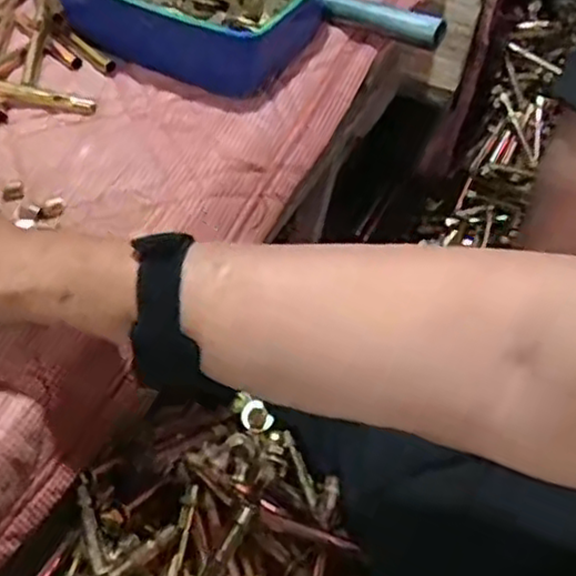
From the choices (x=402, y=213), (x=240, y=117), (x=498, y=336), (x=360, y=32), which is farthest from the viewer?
(x=402, y=213)

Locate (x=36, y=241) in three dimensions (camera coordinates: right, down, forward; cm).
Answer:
(-12.4, -2.3, 36.0)

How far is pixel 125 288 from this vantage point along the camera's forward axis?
13.93 inches

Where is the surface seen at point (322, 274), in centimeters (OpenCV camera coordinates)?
(1.6, -0.6, 35.0)

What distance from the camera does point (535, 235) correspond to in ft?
2.91

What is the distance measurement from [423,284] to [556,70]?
867 mm

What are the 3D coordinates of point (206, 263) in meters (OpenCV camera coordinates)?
(-0.038, -0.012, 0.348)

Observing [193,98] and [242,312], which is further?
[193,98]

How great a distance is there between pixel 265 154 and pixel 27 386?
0.25 meters

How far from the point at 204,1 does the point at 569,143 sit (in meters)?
0.41

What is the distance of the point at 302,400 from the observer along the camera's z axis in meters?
0.36

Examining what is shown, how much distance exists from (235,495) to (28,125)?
11.90 inches

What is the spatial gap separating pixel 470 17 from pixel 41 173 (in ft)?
1.76

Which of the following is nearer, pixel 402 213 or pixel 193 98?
pixel 193 98

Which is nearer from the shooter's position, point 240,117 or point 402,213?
point 240,117

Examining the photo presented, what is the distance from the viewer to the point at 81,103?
0.54 metres

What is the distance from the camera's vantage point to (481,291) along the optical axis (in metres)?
0.33

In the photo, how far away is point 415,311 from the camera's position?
332mm

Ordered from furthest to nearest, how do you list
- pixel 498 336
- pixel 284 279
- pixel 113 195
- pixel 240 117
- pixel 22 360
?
pixel 240 117, pixel 113 195, pixel 22 360, pixel 284 279, pixel 498 336

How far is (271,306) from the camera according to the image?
342 mm

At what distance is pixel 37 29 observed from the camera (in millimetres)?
584

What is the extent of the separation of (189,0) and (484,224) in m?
0.62

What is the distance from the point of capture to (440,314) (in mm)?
328
